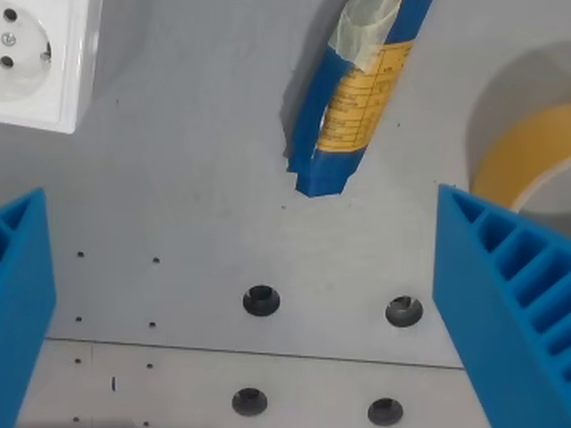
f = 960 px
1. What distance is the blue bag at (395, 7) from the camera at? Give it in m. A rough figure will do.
0.38 m.
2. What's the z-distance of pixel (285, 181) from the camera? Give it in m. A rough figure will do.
0.45 m.
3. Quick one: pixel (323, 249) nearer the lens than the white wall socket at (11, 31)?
No.
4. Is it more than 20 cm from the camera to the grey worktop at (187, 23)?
Yes.
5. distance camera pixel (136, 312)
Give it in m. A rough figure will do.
0.47 m.
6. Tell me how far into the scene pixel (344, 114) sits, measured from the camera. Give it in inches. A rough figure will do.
16 in.
